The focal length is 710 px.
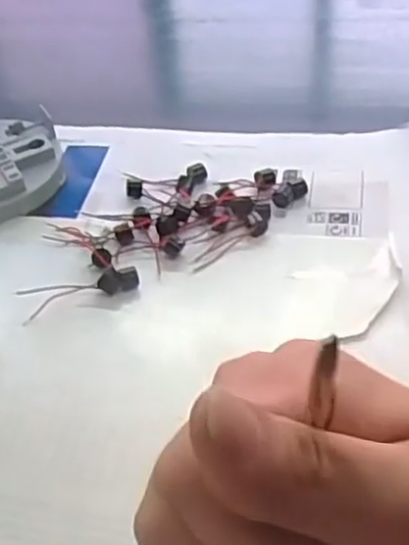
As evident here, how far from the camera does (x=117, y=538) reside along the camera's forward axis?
0.294 m

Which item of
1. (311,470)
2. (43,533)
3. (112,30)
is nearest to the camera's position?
(311,470)

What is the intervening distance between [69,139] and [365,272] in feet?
0.781

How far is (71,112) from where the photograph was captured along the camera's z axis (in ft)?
3.702

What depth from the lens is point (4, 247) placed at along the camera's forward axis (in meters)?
0.424

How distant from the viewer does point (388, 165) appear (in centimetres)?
45.2

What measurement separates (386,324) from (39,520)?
0.191 meters

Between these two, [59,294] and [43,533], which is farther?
[59,294]

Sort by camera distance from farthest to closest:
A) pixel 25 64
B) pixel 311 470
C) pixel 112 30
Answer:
pixel 25 64 → pixel 112 30 → pixel 311 470

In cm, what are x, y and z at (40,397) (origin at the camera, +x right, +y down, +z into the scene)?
(-8.1, 6.2, 34.7)

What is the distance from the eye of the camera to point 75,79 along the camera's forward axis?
1.051 m

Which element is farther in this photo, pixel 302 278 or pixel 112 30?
pixel 112 30

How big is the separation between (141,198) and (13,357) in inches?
5.35

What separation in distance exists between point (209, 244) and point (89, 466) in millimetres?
153

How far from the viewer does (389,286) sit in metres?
0.379

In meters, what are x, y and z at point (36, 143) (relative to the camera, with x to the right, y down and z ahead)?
(-0.112, -0.086, 0.472)

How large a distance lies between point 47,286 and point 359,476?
0.890ft

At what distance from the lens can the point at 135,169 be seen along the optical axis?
478mm

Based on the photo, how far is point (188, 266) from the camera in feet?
1.340

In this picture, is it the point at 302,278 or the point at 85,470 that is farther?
the point at 302,278

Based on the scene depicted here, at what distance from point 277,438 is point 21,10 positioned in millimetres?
891

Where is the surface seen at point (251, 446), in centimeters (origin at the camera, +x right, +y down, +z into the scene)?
(1.0, 3.6, 14.9)

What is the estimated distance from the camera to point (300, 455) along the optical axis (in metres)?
0.155
